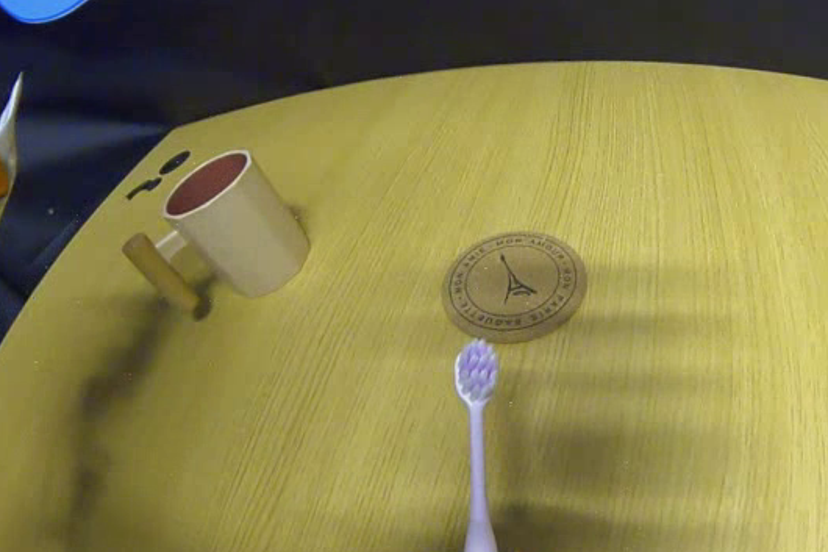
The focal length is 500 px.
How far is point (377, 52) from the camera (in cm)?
49.8
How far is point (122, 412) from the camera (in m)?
0.347
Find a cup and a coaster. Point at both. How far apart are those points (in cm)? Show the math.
Cup: pixel (225, 211), depth: about 30.9 cm
Coaster: pixel (516, 282), depth: about 32.0 cm
Offset in the image plane: about 20.6 cm
Depth offset = 32.0 - 30.9 = 1.1 cm
Straight-line distance = sqrt(offset in the image plane^2 + depth offset^2) = sqrt(20.6^2 + 1.1^2) = 20.6 cm
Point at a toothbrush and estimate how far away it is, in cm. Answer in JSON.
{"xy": [475, 368], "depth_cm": 17.7}
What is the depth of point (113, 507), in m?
0.296
